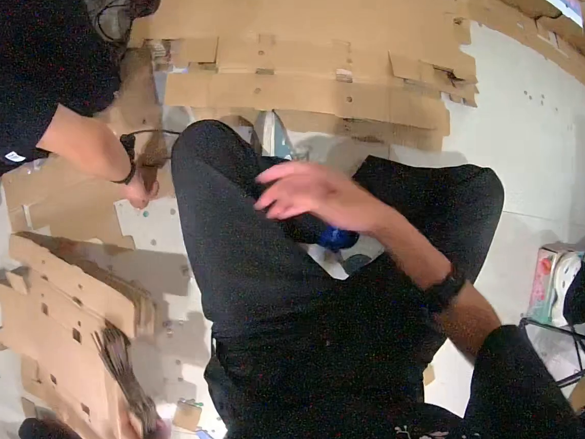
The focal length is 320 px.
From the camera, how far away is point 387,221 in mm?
364

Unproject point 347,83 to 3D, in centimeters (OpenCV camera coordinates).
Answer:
(12.6, -30.3, 65.4)

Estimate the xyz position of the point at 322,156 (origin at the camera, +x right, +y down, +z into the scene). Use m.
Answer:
(0.074, -0.153, 0.753)

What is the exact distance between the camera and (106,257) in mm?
743

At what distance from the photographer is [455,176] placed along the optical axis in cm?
61.2

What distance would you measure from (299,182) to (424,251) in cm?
17.6

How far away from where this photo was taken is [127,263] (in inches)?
29.68

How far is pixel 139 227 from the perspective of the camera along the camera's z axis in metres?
0.753

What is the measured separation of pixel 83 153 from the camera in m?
0.374

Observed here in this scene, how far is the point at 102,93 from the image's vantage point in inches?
26.19

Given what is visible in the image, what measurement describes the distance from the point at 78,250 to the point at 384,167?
83.8cm

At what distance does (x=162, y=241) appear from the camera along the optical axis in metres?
0.771

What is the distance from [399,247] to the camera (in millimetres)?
365

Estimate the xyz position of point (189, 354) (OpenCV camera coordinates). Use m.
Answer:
(-0.287, 0.382, 0.802)

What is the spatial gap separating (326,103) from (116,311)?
0.632 metres
